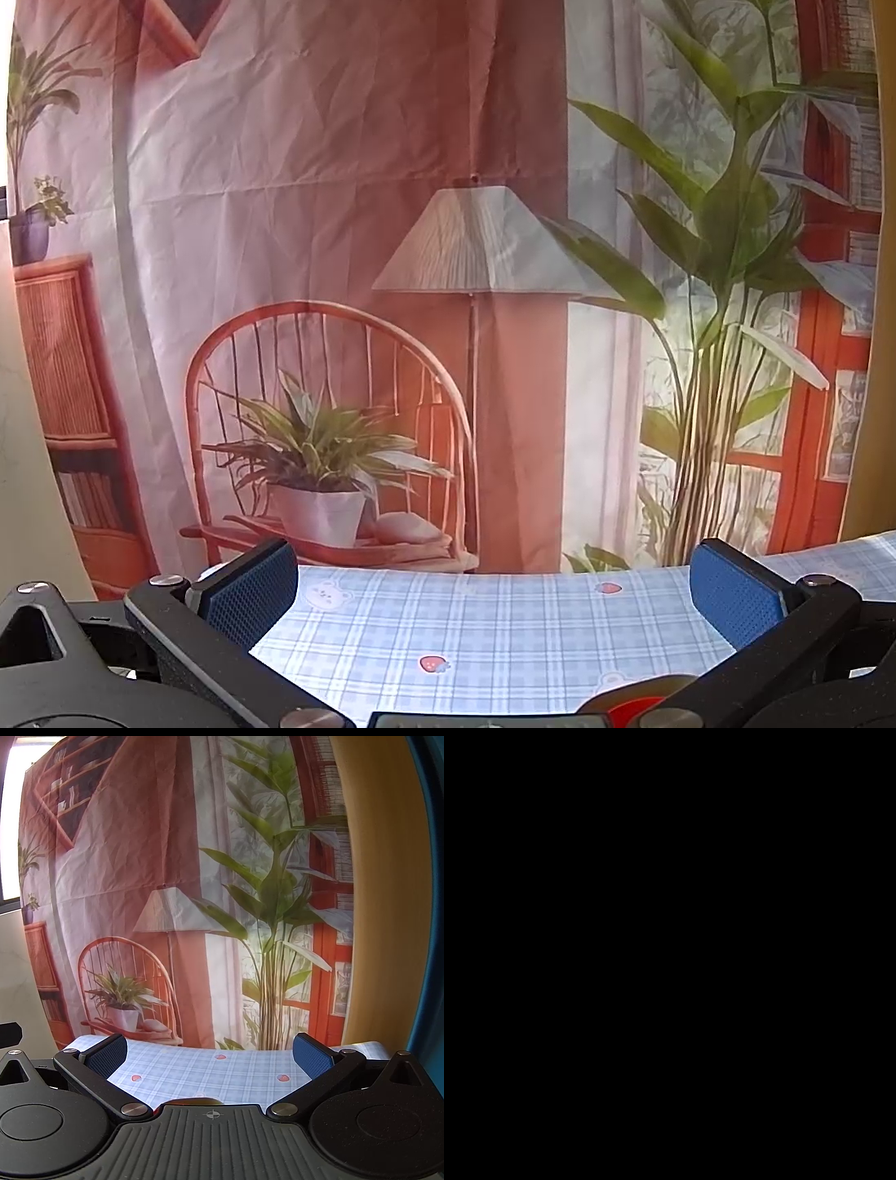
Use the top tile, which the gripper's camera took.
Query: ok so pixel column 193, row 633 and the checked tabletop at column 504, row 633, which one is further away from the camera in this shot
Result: checked tabletop at column 504, row 633
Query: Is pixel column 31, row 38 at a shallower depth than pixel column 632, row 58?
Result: nope
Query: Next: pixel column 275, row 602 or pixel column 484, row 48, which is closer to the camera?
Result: pixel column 275, row 602
